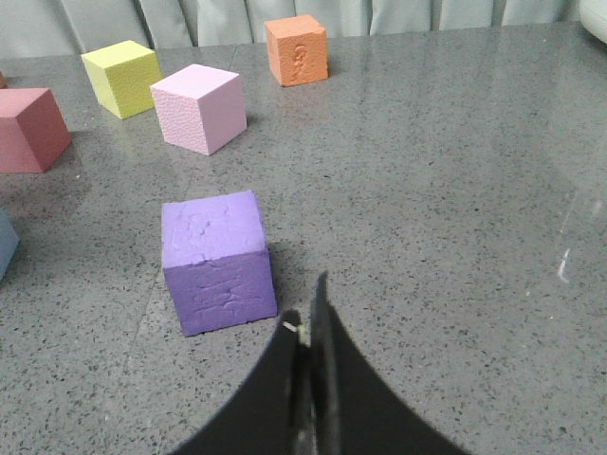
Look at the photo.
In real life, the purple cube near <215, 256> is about 8.1 cm long.
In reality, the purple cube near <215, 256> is 5.7 cm wide.
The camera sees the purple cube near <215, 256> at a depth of 25.8 cm.
